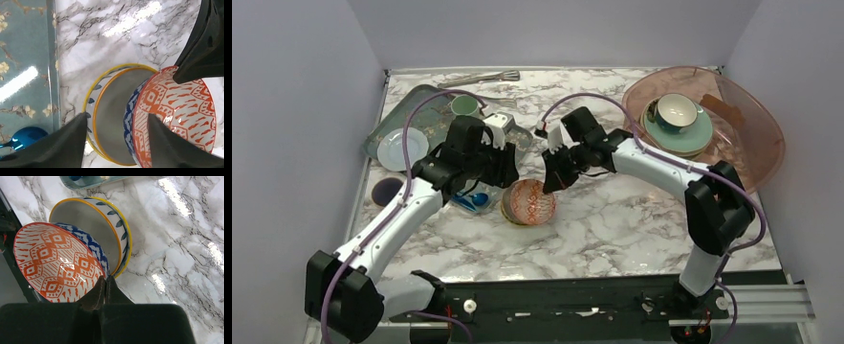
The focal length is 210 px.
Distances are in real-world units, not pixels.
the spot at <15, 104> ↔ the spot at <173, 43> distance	23.8 cm
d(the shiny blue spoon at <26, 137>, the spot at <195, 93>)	20.2 cm
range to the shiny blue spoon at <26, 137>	25.8 cm
